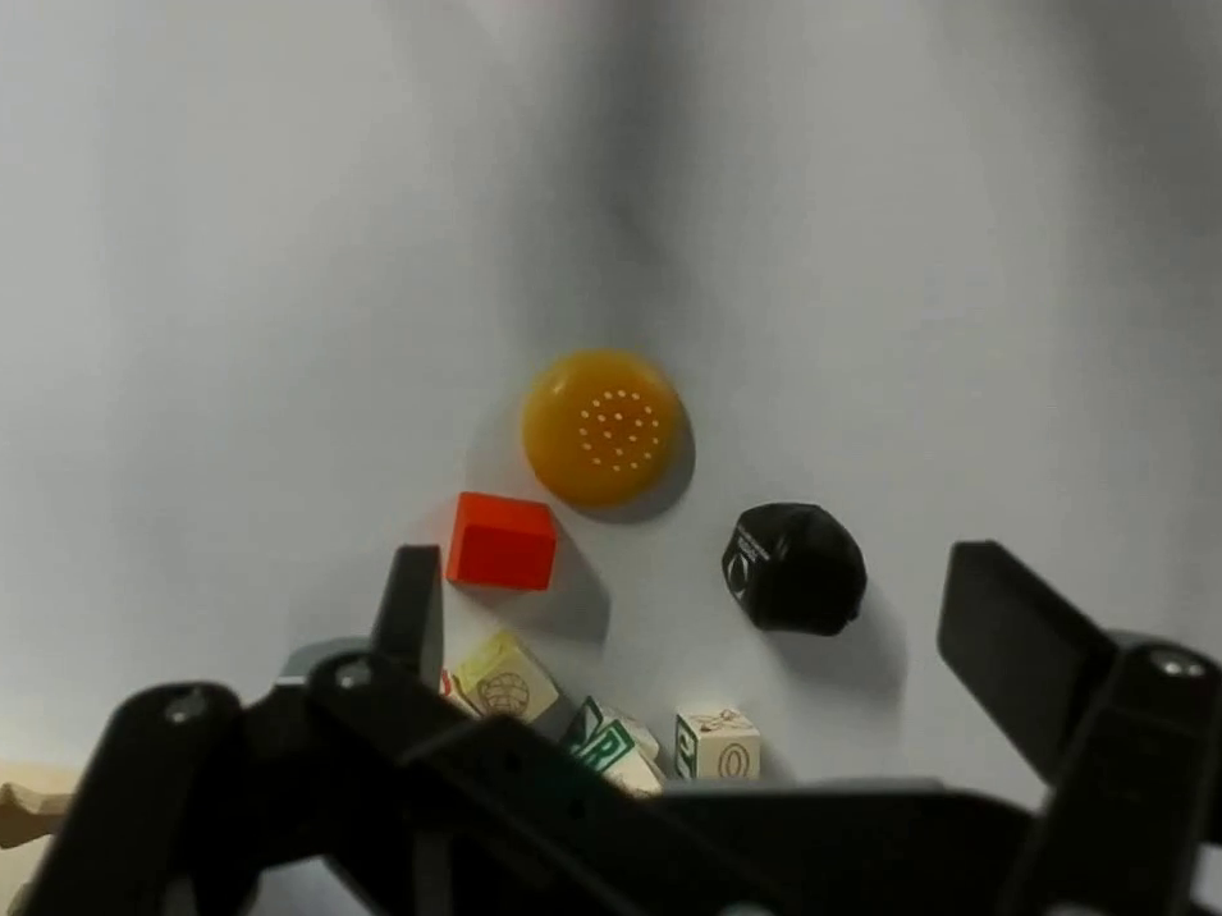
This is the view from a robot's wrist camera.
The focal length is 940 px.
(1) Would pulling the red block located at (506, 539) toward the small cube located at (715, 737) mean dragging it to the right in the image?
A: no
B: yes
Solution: B
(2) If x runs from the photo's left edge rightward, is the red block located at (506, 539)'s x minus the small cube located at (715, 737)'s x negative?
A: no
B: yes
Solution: B
